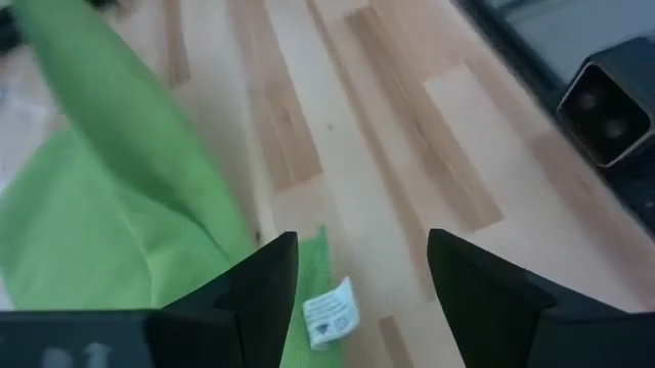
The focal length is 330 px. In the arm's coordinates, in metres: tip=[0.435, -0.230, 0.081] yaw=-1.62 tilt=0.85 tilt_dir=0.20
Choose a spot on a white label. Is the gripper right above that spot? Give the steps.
White label: pixel (330, 313)
Where the gripper would land: (392, 288)
Error right in the image ≈ -0.021 m
Error up in the image ≈ -0.017 m
Image right, in the arm's axes = (cos(yaw), sin(yaw)) = (cos(-1.62), sin(-1.62)) = (-0.049, -0.999)
Image up, in the arm's axes = (-sin(yaw), cos(yaw)) = (0.999, -0.049)
Move = error right × image right + error up × image up = -0.021 × (-0.049, -0.999) + (-0.017) × (0.999, -0.049) = (-0.016, 0.022) m
Goal = tip + move = (0.435, -0.230) + (-0.016, 0.022) = (0.419, -0.208) m
Length of the move = √((-0.016)² + 0.022²) = 0.027 m
Lined up (within 0.02 m)? 0.027 ≥ 0.02, so no
